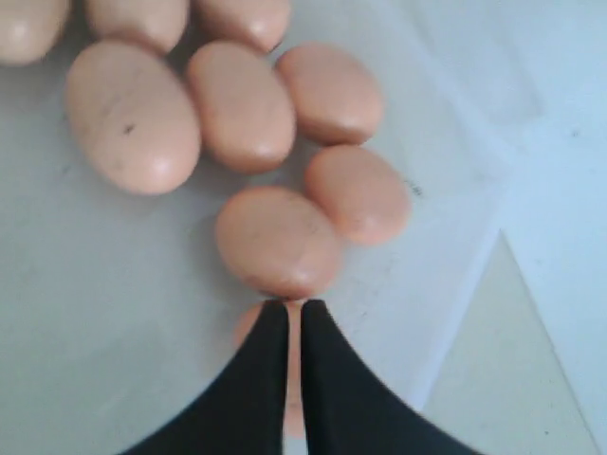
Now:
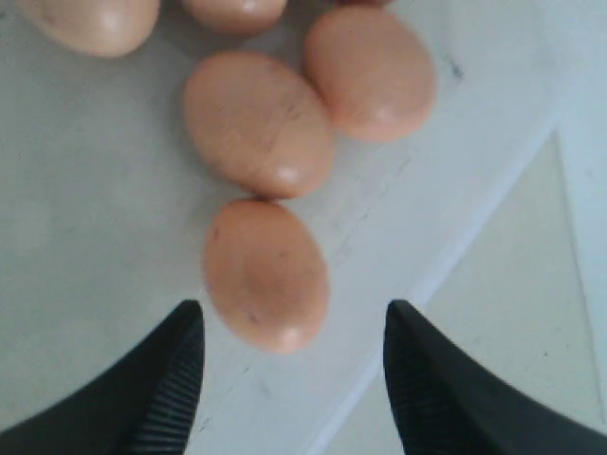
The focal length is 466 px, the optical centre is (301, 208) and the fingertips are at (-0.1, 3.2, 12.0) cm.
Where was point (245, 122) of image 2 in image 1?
[276, 241]
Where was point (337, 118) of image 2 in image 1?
[340, 229]
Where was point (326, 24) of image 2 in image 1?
[320, 160]
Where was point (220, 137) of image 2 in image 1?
[258, 255]
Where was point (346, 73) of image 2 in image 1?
[342, 194]
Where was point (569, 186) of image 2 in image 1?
[526, 275]
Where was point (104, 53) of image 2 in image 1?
[154, 190]
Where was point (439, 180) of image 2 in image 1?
[423, 277]
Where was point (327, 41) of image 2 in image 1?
[323, 172]
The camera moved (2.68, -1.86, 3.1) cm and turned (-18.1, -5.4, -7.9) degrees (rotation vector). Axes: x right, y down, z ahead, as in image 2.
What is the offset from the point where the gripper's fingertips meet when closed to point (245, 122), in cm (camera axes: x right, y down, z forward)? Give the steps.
Match in image 1: (276, 241)
Lens distortion: small
Without the rotation = (276, 241) rotated by (18.1, 5.4, 7.9) degrees = (326, 91)
Shift in x = 326 - 245 = 81 px
Pixels from centre = 326 - 301 = 25 px
Depth = (focal length × move right - pixels from centre × move ahead) / shift = (466 × 2.68 - 25 × 3.1) / 81 = (1248.88 - 77.5) / 81 = 1171.38 / 81 = 14.5 cm
Right of the camera = (x - centre x) × depth / focal length = (245 - 301) × 14.5 / 466 = -1.7 cm
Down from the camera = (y - centre y) × depth / focal length = (122 - 208) × 14.5 / 466 = -2.7 cm
Offset = (right, down, depth) - fingertips = (-1.7, -2.7, 14.5) - (-0.1, 3.2, 12.0) = (-1.6, -5.9, 2.5) cm
Would closing now pinch that exact spot? no
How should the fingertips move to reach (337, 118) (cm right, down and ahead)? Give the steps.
Match in image 1: (340, 229)
Lens distortion: small
Without the rotation = (340, 229) rotated by (18.1, 5.4, 7.9) degrees = (394, 87)
Shift in x = 394 - 337 = 57 px
Pixels from centre = 394 - 301 = 93 px
Depth = (focal length × move right - pixels from centre × move ahead) / shift = (466 × 2.68 - 93 × 3.1) / 57 = (1248.88 - 288.3) / 57 = 960.58 / 57 = 16.9 cm
Right of the camera = (x - centre x) × depth / focal length = (337 - 301) × 16.9 / 466 = 1.3 cm
Down from the camera = (y - centre y) × depth / focal length = (118 - 208) × 16.9 / 466 = -3.3 cm
Offset = (right, down, depth) - fingertips = (1.3, -3.3, 16.9) - (-0.1, 3.2, 12.0) = (1.4, -6.5, 4.9) cm
Would closing now pinch that exact spot? no
